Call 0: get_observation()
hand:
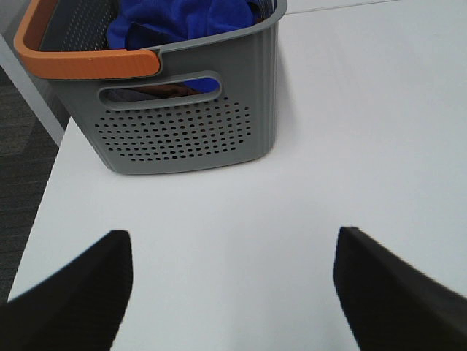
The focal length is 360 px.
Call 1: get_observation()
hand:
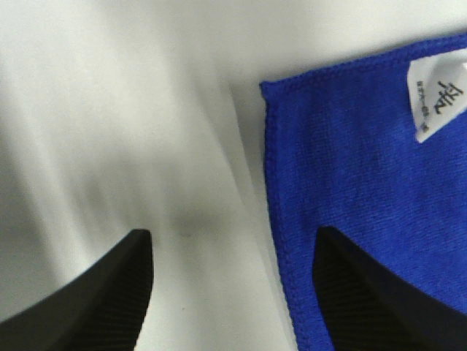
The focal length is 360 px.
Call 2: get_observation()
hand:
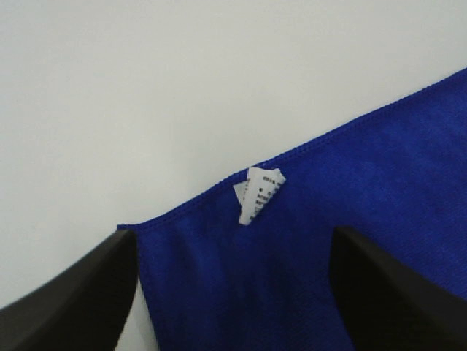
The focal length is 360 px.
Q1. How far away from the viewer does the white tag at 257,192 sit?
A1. 17.2 centimetres

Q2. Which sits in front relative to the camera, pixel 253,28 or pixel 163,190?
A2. pixel 163,190

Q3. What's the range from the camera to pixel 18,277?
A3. 18.4 centimetres

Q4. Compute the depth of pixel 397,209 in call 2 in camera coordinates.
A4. 16.9 centimetres

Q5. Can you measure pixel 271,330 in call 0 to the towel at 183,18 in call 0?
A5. 43.4 centimetres

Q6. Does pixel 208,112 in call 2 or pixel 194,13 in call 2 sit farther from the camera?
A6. pixel 194,13 in call 2

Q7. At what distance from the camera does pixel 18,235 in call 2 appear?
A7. 19.7 centimetres

